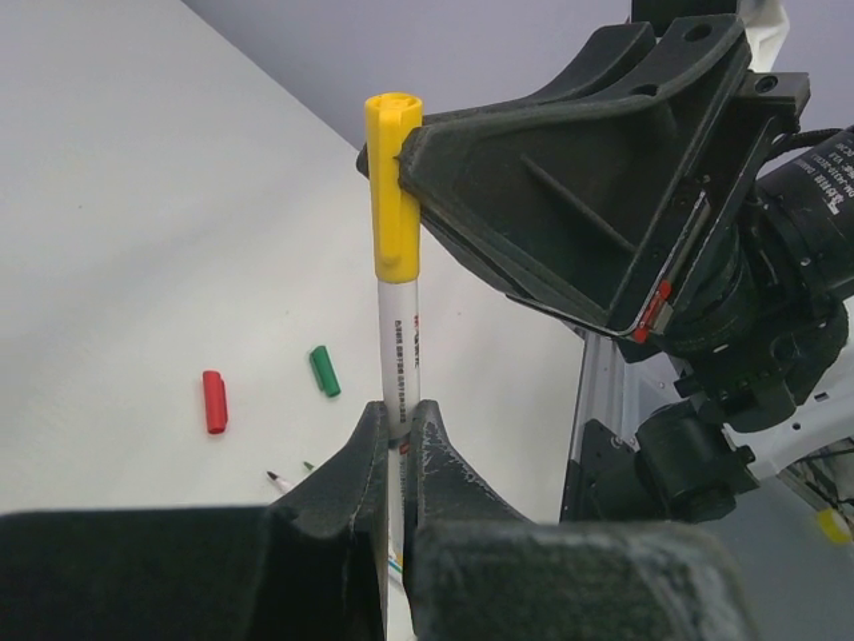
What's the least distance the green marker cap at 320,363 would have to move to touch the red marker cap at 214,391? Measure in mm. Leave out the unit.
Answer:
76
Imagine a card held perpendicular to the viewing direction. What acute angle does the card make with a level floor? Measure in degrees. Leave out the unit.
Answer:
54
